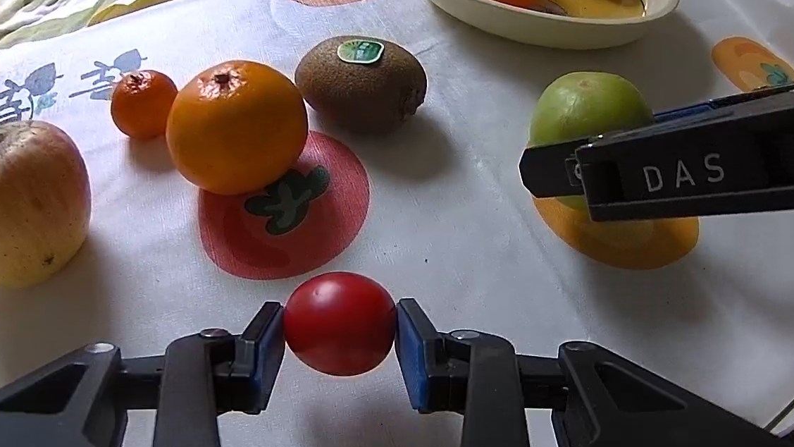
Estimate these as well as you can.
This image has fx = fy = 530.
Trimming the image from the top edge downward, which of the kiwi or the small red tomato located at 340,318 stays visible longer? The small red tomato
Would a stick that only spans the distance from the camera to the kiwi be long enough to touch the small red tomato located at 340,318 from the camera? Yes
